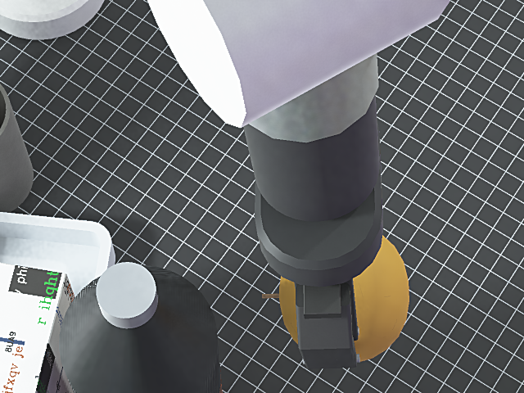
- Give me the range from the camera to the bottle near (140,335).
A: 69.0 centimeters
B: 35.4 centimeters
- A
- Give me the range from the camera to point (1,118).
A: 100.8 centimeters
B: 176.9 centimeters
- A
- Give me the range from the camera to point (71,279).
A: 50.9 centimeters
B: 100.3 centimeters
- B
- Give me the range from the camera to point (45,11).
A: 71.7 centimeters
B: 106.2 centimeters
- B
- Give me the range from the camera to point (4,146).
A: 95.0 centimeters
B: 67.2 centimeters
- A
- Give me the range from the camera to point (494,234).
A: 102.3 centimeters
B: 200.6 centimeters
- A
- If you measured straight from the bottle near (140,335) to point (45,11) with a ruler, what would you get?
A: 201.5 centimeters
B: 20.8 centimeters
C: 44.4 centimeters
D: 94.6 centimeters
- C
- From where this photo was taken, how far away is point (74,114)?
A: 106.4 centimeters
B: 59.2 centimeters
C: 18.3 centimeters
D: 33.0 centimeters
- A
